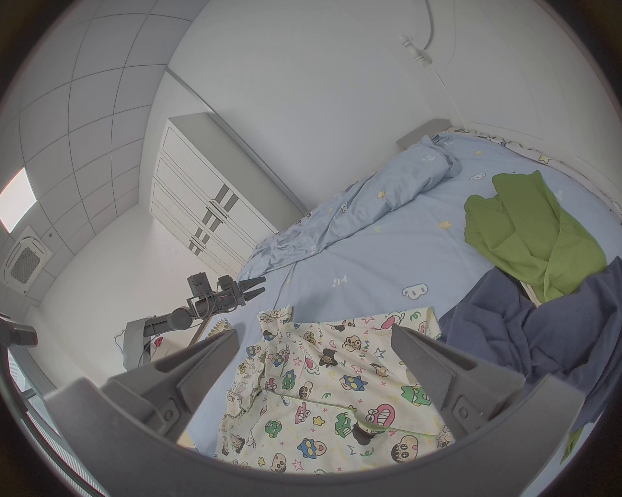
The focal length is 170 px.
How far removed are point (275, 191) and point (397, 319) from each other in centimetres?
167.5

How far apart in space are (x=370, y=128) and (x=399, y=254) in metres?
1.295

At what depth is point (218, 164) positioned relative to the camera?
1.239 metres

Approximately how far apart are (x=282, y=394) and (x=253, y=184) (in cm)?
158.1

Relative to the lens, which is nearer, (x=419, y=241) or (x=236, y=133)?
(x=419, y=241)

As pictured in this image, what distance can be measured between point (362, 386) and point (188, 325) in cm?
42.9

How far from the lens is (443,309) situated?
0.237 metres

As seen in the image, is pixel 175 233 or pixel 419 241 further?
pixel 175 233

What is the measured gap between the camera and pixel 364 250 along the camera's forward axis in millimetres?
519

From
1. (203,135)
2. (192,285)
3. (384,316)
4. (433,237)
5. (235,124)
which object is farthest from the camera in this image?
(235,124)

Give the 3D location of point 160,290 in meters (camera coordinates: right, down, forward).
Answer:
(-2.580, 0.710, 2.242)

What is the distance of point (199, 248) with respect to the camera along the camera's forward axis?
6.689ft

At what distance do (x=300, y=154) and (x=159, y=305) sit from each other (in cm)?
328.7

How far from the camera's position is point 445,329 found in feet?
0.643

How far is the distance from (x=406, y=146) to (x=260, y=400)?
144.0 cm

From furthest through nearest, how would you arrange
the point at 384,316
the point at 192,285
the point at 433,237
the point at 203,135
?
the point at 203,135
the point at 192,285
the point at 433,237
the point at 384,316

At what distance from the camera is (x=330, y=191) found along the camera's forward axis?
1.651m

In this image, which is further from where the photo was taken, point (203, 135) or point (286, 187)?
point (286, 187)

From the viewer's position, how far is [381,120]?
3.610 feet

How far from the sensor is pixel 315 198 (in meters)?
1.749

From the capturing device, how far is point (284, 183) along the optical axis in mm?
1715

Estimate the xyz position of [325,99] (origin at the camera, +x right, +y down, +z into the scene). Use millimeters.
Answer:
(119, -1226, 1097)

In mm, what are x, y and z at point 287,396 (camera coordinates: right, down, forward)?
(-51, 328, 295)
